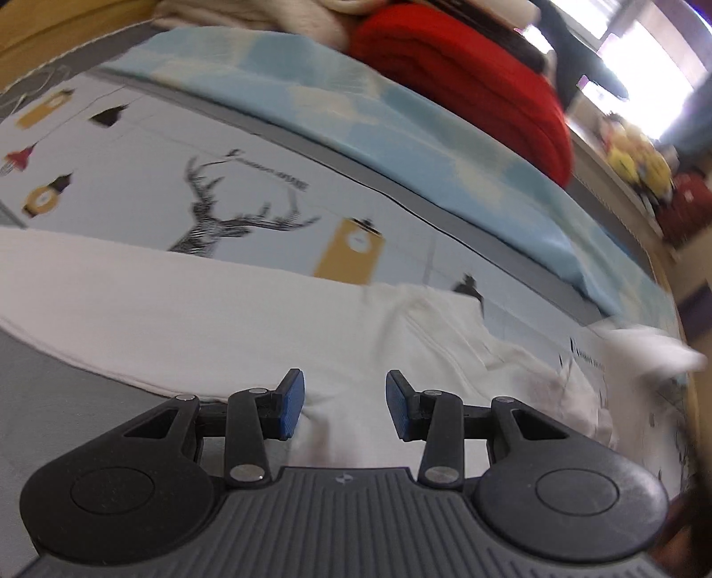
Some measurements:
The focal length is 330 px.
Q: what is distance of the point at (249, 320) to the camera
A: approx. 12.0 in
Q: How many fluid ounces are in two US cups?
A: Two US cups equal 16 US fluid ounces.
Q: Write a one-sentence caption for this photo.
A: A white garment lies spread out on a sheet printed with a deer and lanterns, in front of a black gripper.
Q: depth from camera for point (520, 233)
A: approx. 21.2 in
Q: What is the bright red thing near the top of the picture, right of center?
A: A folded or rolled red fabric
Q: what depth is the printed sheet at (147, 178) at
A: approx. 13.4 in
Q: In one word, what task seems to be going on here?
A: Folding
